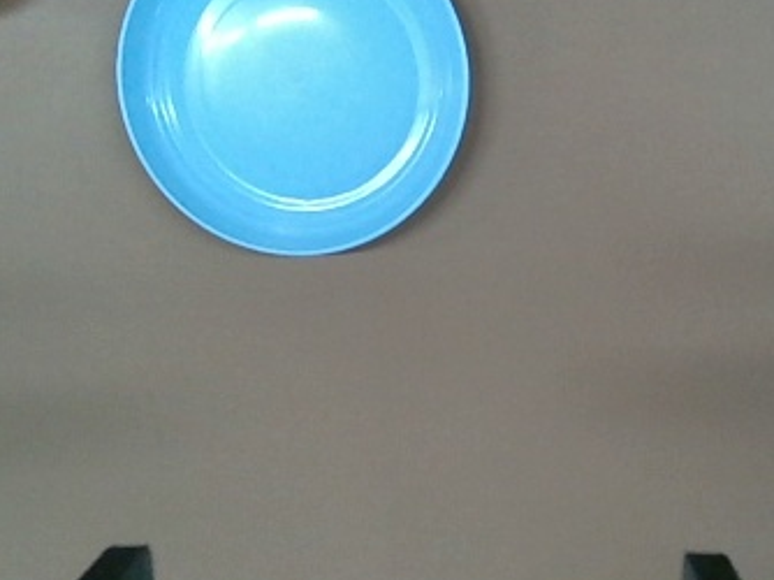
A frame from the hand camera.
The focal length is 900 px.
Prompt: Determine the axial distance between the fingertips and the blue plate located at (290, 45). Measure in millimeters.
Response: That'd be 375 millimeters.

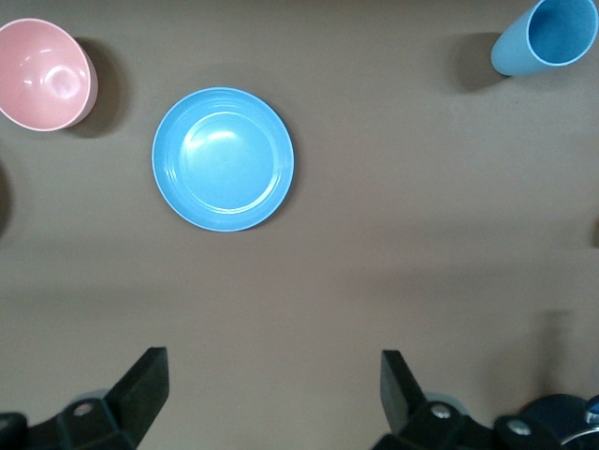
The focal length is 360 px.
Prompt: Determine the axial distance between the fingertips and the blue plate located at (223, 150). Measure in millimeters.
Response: That'd be 377 millimeters.

